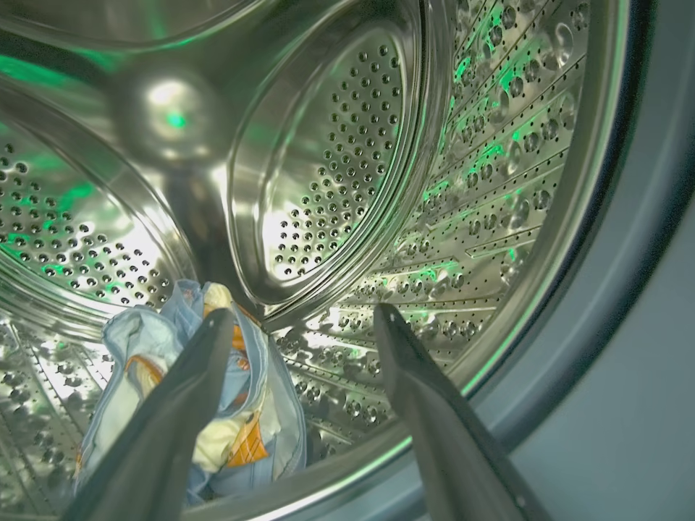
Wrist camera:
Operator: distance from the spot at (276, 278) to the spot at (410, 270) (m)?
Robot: Approximately 0.161 m.
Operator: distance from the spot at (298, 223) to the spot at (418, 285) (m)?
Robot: Approximately 0.151 m.
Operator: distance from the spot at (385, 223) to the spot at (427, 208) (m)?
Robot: Approximately 0.061 m.
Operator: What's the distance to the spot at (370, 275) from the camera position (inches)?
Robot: I'd say 16.2 in.
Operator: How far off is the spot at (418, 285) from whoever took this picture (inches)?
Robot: Roughly 13.9 in.
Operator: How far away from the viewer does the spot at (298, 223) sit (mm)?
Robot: The depth is 408 mm.
